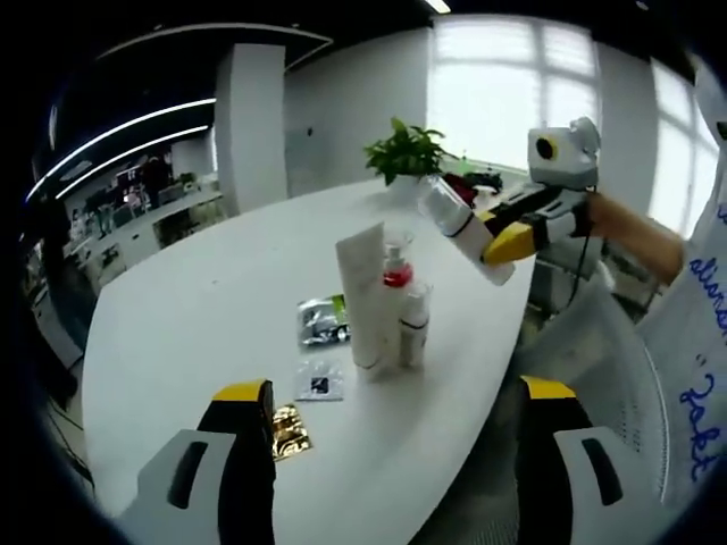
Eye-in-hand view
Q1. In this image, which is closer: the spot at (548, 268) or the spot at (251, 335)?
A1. the spot at (251, 335)

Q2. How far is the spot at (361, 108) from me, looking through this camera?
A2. 2.19 meters

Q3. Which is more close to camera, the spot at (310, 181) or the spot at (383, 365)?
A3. the spot at (383, 365)

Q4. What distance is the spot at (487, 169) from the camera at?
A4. 1.45 meters

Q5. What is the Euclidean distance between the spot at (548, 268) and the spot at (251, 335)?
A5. 1.46 meters

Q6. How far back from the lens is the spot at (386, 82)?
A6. 1.92 meters

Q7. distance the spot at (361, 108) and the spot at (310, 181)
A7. 1.23 meters

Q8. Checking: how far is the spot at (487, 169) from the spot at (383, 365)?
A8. 1.62 meters

